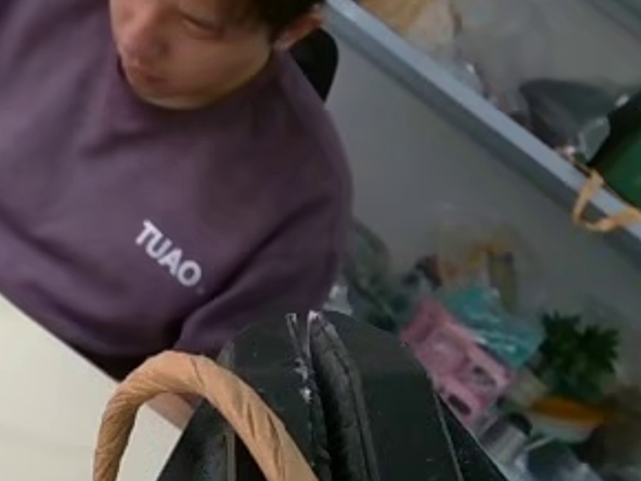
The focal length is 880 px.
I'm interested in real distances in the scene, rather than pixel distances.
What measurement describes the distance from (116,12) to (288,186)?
231 millimetres

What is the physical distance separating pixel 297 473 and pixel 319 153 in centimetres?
81.2

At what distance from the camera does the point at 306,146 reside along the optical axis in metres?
0.860

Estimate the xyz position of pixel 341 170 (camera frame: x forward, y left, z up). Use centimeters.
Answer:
(89.2, -1.9, 7.0)

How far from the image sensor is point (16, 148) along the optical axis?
86.1cm

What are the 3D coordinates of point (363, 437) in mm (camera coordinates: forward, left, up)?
(70, -3, -16)

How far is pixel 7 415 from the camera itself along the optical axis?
495mm

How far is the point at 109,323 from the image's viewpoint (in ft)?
2.826

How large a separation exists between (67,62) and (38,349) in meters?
0.368

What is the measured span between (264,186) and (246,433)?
30.78 inches

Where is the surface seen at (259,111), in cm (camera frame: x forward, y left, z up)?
(84.6, 6.0, 12.5)

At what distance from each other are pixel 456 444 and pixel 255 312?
2.580 ft

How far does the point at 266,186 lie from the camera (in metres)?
0.845

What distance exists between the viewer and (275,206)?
2.771 ft

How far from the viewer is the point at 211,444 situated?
7.2cm

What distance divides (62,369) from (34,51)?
15.84 inches

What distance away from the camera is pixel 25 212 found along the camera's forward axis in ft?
2.858

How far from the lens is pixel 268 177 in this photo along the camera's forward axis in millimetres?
845
